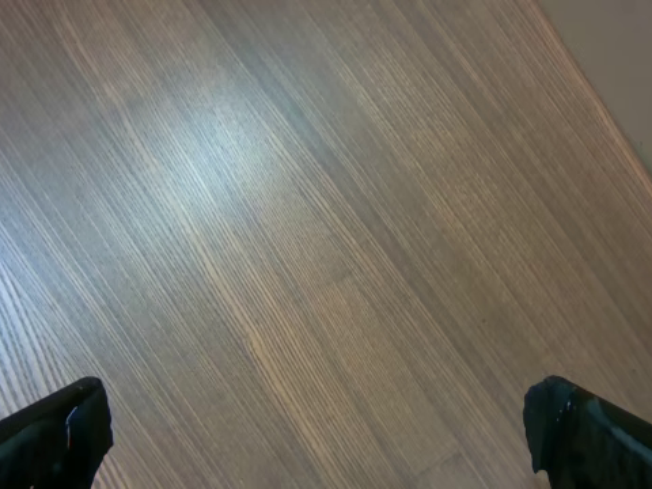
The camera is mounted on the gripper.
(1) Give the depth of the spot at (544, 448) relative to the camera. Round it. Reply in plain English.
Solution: The photo places the spot at (544, 448) at a depth of 9 cm.
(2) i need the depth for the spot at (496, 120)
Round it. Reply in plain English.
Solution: The spot at (496, 120) has a depth from the camera of 39 cm.
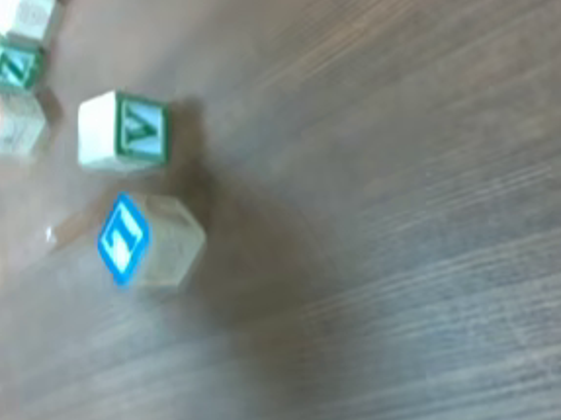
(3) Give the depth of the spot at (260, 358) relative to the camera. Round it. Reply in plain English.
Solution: The photo places the spot at (260, 358) at a depth of 25 cm.
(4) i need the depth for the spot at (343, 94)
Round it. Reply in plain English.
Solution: The spot at (343, 94) has a depth from the camera of 23 cm.
